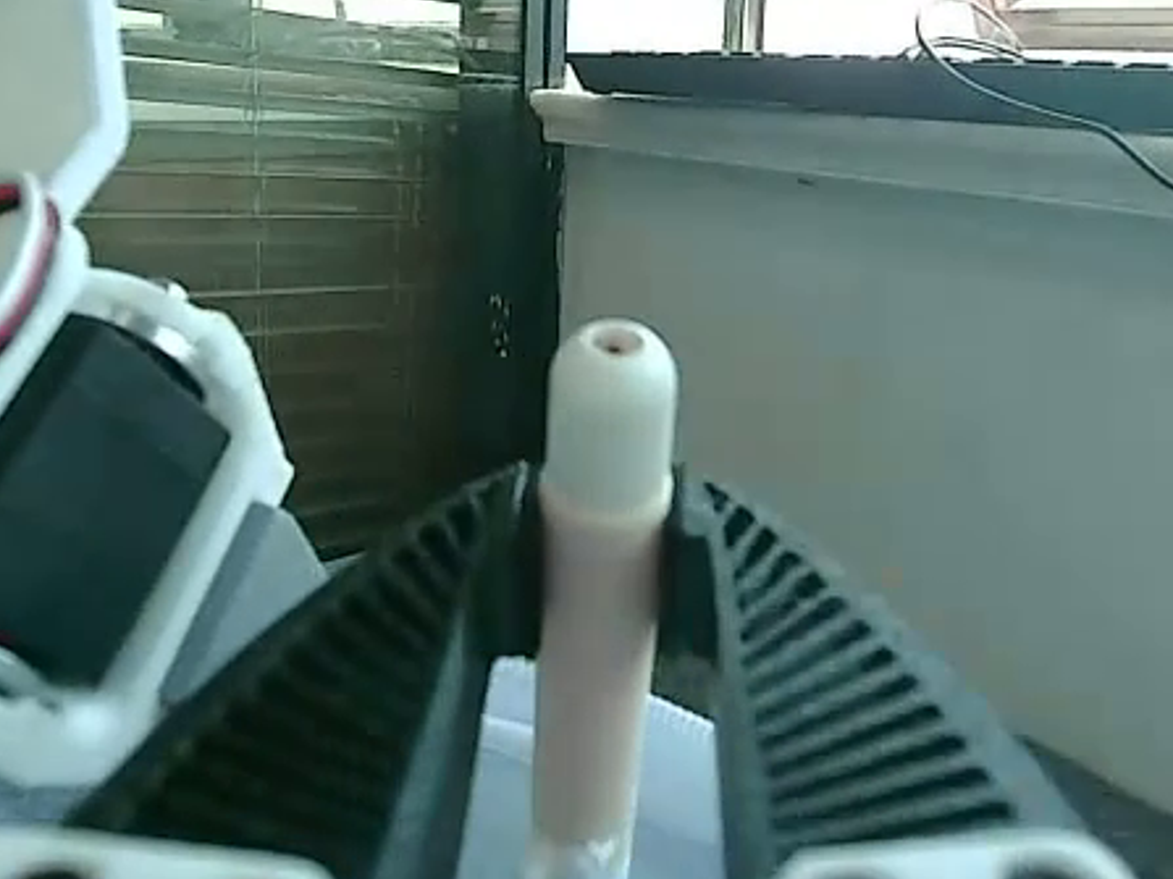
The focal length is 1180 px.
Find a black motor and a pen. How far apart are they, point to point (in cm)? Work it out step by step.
Black motor: at (35, 434), depth ≈ 12.1 cm
Pen: at (610, 460), depth ≈ 11.1 cm
Difference across the image ≈ 5.9 cm
Depth difference = 12.1 − 11.1 = 1.0 cm
Distance = √(difference across the image² + depth difference²) = √(5.9² + 1.0²) = 6.0 cm
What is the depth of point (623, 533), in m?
0.11
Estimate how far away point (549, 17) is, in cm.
77.9
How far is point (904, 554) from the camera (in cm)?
59.1
